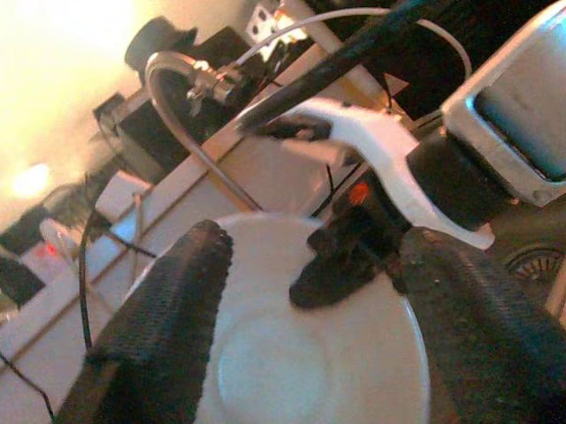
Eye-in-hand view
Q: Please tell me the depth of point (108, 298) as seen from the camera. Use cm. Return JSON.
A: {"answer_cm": 52.8}
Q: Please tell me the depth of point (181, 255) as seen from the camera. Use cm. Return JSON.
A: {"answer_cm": 8.2}
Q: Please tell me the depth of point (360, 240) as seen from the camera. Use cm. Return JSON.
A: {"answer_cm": 18.0}
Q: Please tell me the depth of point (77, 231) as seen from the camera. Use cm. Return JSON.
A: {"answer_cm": 55.2}
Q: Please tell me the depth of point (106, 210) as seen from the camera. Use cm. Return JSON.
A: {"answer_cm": 52.6}
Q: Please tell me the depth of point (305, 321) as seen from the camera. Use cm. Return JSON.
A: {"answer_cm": 21.9}
